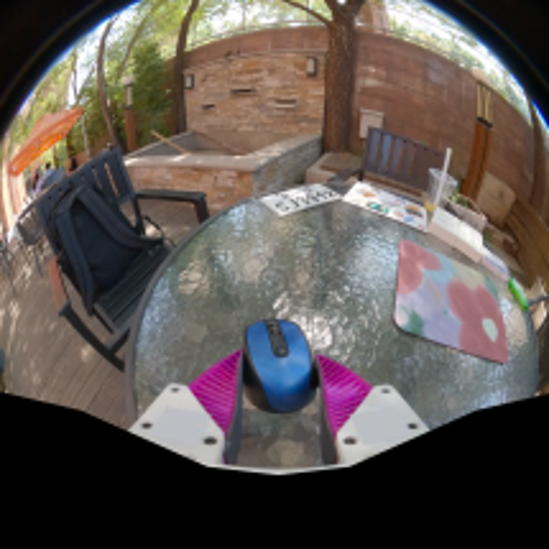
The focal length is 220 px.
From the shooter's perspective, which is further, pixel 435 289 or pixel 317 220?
pixel 317 220

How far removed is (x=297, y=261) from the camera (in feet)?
1.05

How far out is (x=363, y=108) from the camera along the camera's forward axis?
2242mm

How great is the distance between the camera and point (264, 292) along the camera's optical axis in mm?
281

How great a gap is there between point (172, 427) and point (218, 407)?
2.5 centimetres

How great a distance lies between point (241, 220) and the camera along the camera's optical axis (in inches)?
15.64

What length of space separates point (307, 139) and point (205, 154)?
6.574 feet

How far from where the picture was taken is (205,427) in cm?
6.9

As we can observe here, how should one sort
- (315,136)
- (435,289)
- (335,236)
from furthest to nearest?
(315,136) > (335,236) > (435,289)

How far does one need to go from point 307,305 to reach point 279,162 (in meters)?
1.81

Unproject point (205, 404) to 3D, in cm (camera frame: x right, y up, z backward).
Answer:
(-3.1, -5.9, -8.5)

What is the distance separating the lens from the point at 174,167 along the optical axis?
1.75 m

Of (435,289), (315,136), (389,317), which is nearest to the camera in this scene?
(389,317)

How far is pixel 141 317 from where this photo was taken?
0.24 meters

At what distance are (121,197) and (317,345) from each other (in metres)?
1.00

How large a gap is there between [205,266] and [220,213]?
147 millimetres

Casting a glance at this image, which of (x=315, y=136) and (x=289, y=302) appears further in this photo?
(x=315, y=136)

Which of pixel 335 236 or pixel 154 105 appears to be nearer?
pixel 335 236

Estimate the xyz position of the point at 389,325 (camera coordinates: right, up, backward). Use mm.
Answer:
(139, -62, -241)

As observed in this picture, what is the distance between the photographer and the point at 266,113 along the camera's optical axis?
269.1 centimetres

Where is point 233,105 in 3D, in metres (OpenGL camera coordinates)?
(-0.672, 2.699, -2.773)

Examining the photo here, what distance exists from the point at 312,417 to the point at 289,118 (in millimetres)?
3406

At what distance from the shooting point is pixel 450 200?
122.0 centimetres
